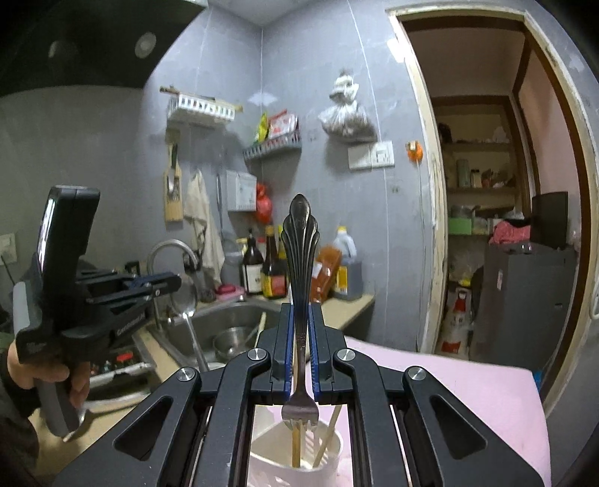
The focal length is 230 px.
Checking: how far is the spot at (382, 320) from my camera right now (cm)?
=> Roughly 79.7cm from the viewpoint.
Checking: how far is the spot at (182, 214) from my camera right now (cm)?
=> Roughly 75.7cm from the viewpoint.
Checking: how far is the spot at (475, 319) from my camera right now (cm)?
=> Roughly 122.9cm from the viewpoint.
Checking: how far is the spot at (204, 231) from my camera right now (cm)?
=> Roughly 78.4cm from the viewpoint.
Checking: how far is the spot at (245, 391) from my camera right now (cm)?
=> Roughly 6.1cm from the viewpoint.
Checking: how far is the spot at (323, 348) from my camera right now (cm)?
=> Roughly 8.4cm from the viewpoint.
